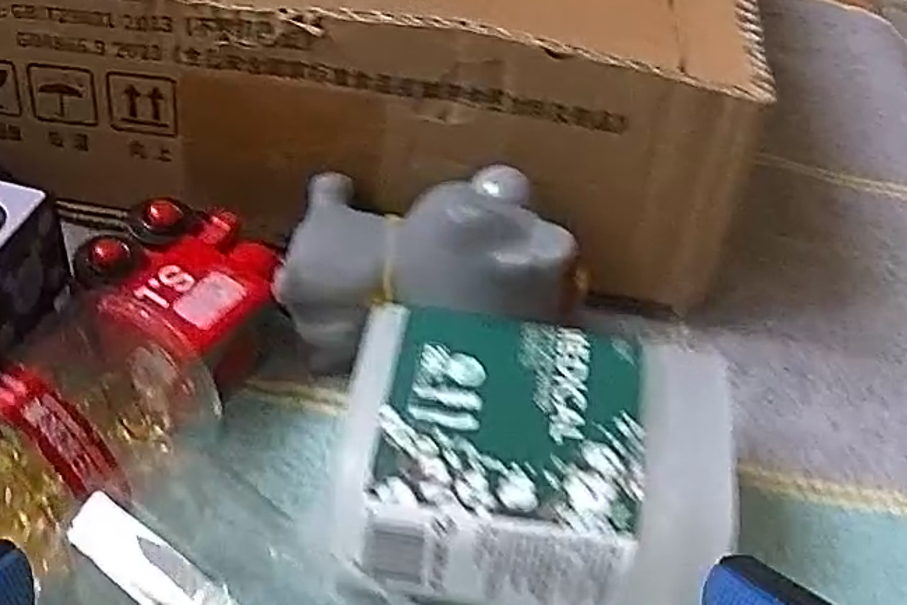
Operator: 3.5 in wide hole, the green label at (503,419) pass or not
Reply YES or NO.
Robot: YES
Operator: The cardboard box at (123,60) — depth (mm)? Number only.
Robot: 263
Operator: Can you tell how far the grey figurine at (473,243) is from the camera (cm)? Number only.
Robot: 23.7
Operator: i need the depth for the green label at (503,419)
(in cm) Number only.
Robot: 21.0
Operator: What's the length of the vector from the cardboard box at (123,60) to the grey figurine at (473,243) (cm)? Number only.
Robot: 10.5
